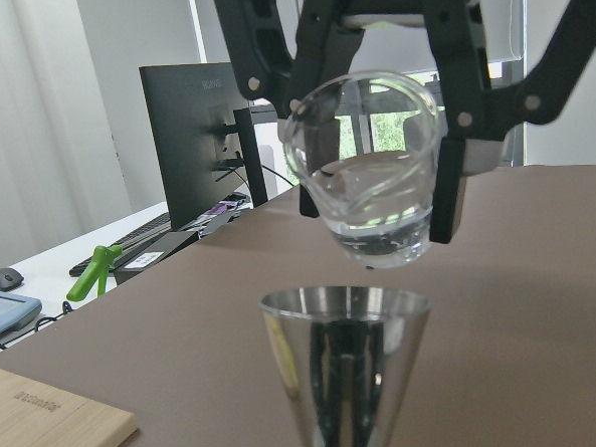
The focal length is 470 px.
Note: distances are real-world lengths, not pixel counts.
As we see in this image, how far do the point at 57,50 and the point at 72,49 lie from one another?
94 millimetres

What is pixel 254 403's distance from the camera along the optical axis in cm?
45.5

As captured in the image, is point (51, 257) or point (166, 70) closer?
point (166, 70)

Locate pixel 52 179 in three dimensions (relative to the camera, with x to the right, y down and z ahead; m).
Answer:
(-1.297, -0.234, 2.496)

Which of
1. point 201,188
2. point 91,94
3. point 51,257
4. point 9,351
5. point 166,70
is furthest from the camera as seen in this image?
point 91,94

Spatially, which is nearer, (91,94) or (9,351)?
(9,351)

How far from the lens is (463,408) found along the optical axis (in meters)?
0.41

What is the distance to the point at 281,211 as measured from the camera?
42.55 inches

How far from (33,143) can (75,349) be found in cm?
219.1

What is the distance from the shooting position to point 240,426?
0.43m

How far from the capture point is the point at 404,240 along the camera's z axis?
0.540ft

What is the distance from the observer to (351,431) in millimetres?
117

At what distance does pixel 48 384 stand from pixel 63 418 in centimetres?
11.0

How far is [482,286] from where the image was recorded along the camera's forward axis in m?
0.60

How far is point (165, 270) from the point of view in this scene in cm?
82.6

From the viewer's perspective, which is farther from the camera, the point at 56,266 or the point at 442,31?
the point at 56,266

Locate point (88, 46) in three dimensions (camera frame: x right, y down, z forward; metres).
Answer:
(-0.978, -0.828, 2.206)

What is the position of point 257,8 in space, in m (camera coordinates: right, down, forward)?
(-0.015, -0.082, 0.178)

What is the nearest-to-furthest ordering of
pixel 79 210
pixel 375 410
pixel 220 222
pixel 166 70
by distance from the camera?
pixel 375 410 → pixel 166 70 → pixel 220 222 → pixel 79 210

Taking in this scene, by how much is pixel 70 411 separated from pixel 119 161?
6.805 ft

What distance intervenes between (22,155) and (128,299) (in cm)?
215.9

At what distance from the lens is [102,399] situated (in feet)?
1.63

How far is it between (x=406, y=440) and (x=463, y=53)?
0.33m
